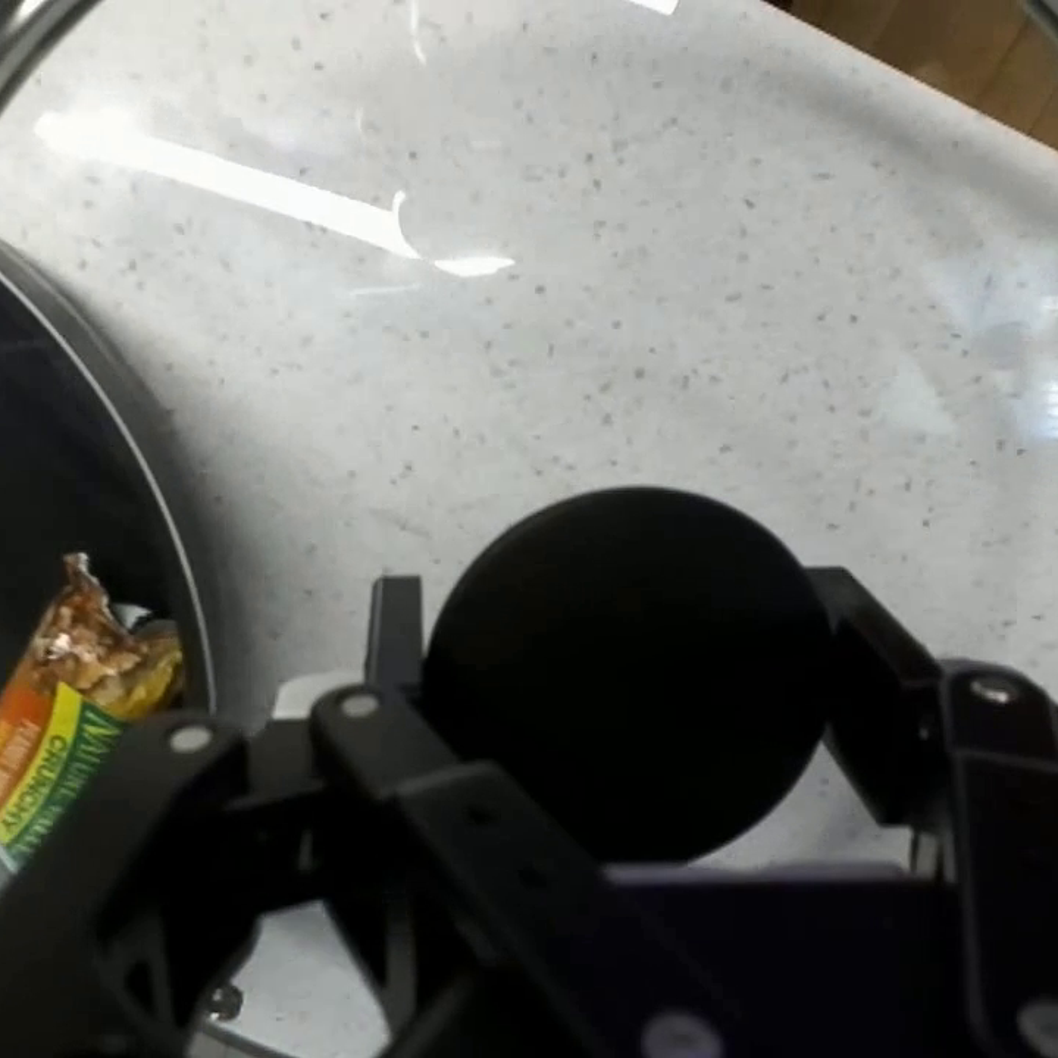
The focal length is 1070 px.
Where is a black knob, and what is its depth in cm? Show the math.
Pixel: (626, 698)
Edges: (489, 546), (796, 782)
Span in the image = sqrt((796 - 489)^2 + (782 - 546)^2) = 387 px
True span ≈ 5.5 cm
Depth = focal length * true span / span in the image = 1070 * 5.5 / 387 = 15.2 cm
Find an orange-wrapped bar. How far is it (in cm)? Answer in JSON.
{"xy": [66, 713], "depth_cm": 29.8}
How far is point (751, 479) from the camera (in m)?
0.293
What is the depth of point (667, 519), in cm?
14.8
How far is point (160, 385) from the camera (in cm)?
30.1
